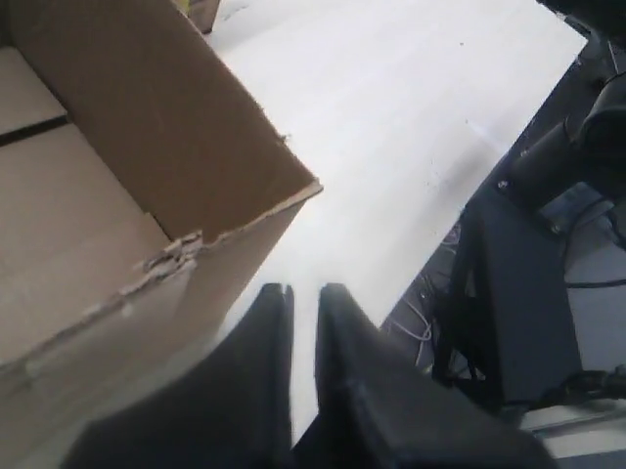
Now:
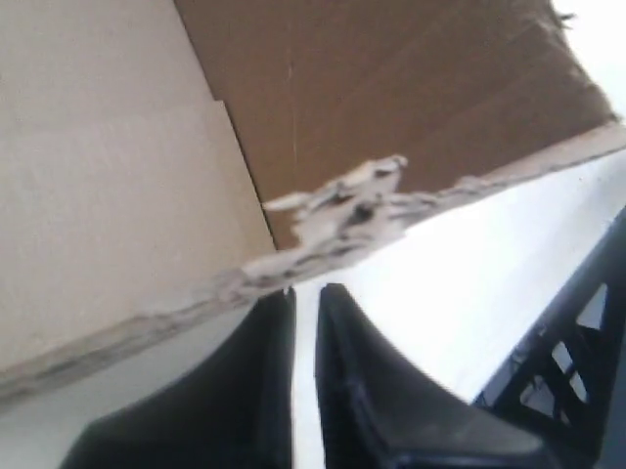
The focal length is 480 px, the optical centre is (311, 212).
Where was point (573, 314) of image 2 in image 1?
[462, 286]
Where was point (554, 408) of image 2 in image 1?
[469, 370]
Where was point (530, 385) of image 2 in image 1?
[450, 356]
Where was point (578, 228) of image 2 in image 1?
[431, 215]
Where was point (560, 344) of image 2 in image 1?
[459, 314]
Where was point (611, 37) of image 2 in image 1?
[443, 66]
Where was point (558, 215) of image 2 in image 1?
[411, 208]
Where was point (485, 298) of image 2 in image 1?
[356, 281]
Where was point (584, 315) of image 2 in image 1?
[467, 284]
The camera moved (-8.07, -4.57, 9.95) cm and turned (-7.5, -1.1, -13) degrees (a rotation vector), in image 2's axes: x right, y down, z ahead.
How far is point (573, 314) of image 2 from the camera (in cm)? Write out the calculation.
Match in image 1: (462, 286)
Lens distortion: small
Without the rotation = (462, 286) rotated by (7.5, 1.1, 13) degrees = (456, 256)
Disparity in x = 456 - 573 = -117 px
Pixels from centre = 456 - 311 = 145 px
Depth = (focal length * move right - pixels from centre * move ahead) / disparity = (480 * (-8.07) - 145 * 9.95) / (-117) = (-3873.6 - 1442.75) / (-117) = -5316.35 / (-117) = 45.4 cm
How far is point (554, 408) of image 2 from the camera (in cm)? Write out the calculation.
Match in image 1: (469, 370)
Lens distortion: small
Without the rotation = (469, 370) rotated by (7.5, 1.1, 13) degrees = (442, 335)
Disparity in x = 442 - 554 = -112 px
Pixels from centre = 442 - 311 = 131 px
Depth = (focal length * move right - pixels from centre * move ahead) / disparity = (480 * (-8.07) - 131 * 9.95) / (-112) = (-3873.6 - 1303.45) / (-112) = -5177.05 / (-112) = 46.2 cm
